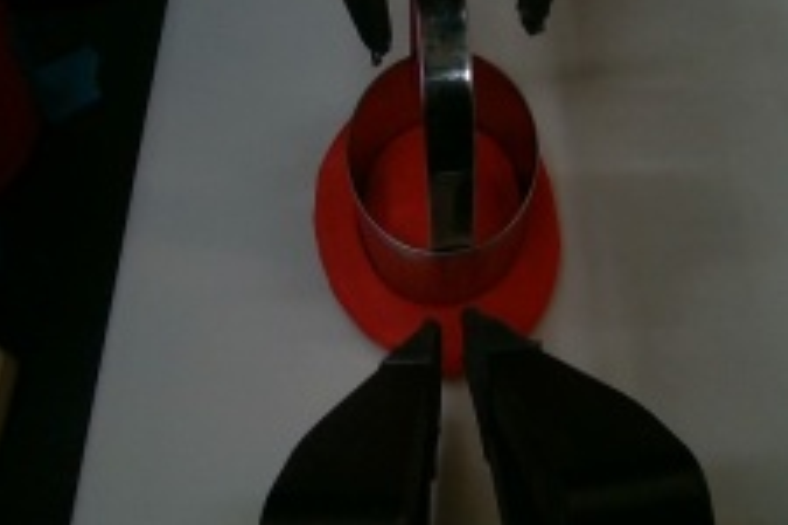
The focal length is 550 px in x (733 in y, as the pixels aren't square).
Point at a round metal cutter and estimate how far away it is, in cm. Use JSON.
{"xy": [443, 180], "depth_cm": 12.4}
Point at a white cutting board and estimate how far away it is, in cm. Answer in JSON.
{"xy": [695, 327], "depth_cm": 16.8}
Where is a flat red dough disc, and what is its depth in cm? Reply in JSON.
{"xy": [362, 257], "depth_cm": 15.8}
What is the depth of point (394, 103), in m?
0.16
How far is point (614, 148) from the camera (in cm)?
19.1
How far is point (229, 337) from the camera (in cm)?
16.8
